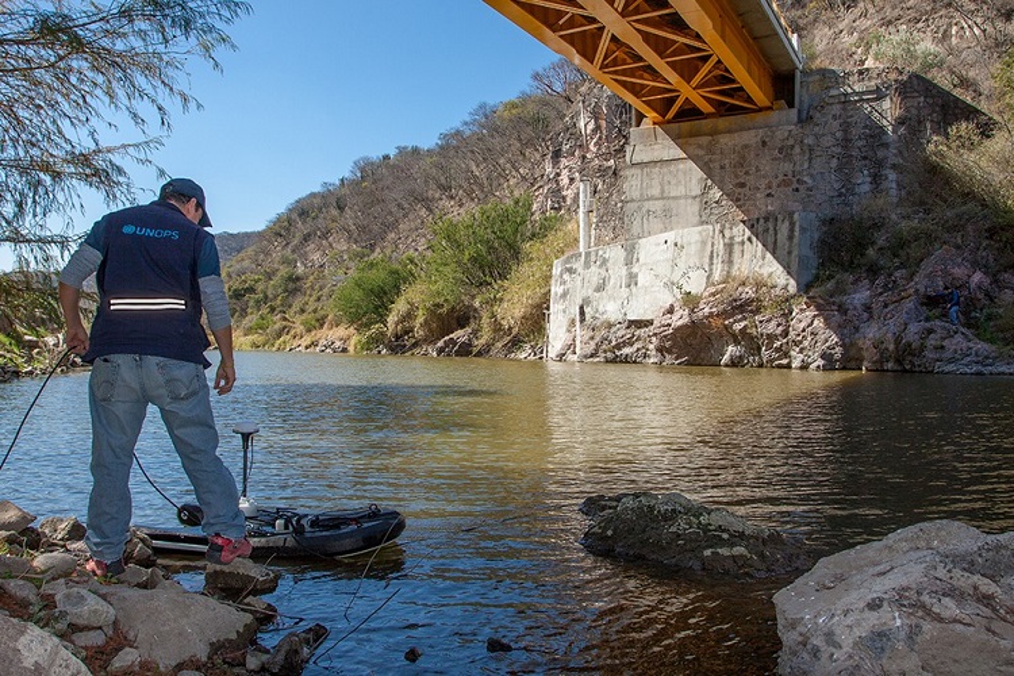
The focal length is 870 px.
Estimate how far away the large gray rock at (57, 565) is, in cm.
331.1
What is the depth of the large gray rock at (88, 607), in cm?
281.4
